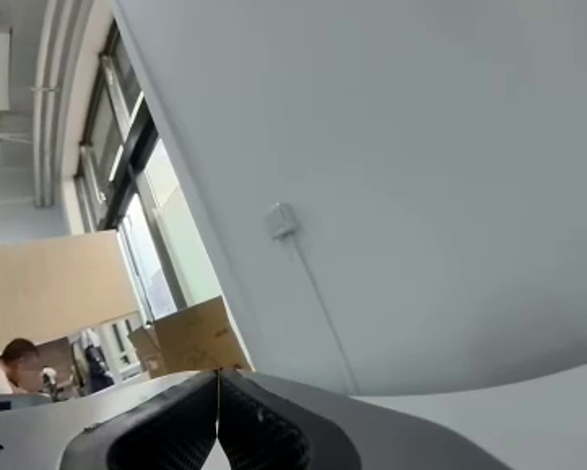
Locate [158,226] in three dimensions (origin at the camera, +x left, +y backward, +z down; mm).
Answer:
(1079, -1778, -80)

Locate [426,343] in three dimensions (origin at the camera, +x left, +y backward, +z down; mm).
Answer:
(-320, -539, 241)

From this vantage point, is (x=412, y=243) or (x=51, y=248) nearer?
(x=412, y=243)

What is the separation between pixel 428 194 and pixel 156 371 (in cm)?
102.4

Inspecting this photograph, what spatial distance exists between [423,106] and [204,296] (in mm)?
1580

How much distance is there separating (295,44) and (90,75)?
3495 mm

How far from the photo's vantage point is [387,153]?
55.0 cm

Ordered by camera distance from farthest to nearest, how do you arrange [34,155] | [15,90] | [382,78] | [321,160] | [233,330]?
1. [34,155]
2. [15,90]
3. [233,330]
4. [321,160]
5. [382,78]

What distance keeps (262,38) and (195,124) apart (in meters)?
0.413

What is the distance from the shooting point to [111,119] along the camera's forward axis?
7.765 ft

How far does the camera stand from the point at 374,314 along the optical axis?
0.607 meters

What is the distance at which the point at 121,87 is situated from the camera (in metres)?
2.107

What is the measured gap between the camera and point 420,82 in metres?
0.484

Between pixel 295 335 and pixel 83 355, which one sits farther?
pixel 83 355

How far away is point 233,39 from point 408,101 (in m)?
0.623

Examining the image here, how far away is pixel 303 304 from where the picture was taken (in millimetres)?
722

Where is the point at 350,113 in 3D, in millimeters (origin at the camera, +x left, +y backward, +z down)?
(-145, -578, -288)

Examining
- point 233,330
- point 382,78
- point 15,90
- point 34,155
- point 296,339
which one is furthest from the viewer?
point 34,155

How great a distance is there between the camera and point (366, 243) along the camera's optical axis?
0.604 m

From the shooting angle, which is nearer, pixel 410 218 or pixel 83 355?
pixel 410 218

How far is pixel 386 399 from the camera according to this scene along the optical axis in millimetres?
488

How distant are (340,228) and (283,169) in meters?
0.231

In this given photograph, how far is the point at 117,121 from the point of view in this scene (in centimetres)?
189.3
